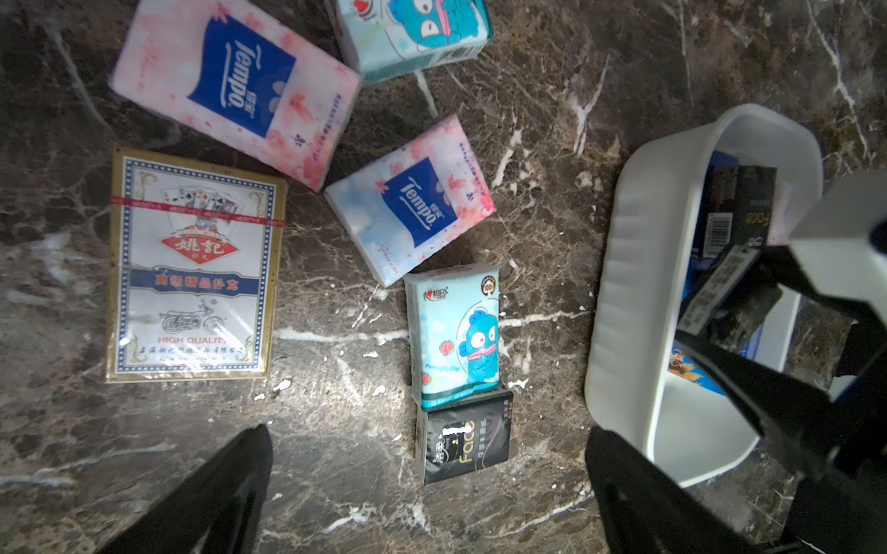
The horizontal offset in the image from the tool tip to the teal cartoon-fish pack at <454, 336> is 0.4 inches to the right.
From the hand camera's perspective, the large pink Tempo pack at <235, 91> is offset from the gripper centerline by 3.6 inches up.
The TCP, moving up or down in the tool frame to center on the blue-and-pink Tempo pack at <413, 201>, needs to go 1.9 inches up.
Taken left-right from the claw, the large pink Tempo pack at <235, 91> is located 3.0 inches to the left.
With the gripper as reference, the blue-and-pink Tempo pack at <413, 201> sits to the left.
